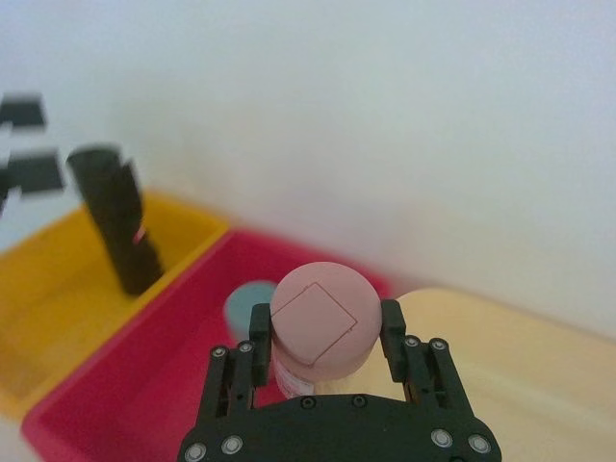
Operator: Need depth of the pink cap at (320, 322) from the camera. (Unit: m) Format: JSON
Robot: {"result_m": 0.164}
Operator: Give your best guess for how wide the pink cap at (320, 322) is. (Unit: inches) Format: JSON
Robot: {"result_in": 1.9}
